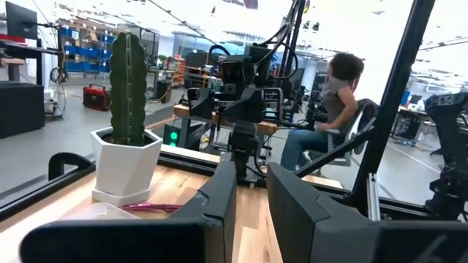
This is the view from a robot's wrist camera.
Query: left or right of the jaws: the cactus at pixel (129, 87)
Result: left
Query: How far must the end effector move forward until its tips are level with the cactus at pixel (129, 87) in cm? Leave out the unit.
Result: 38.3
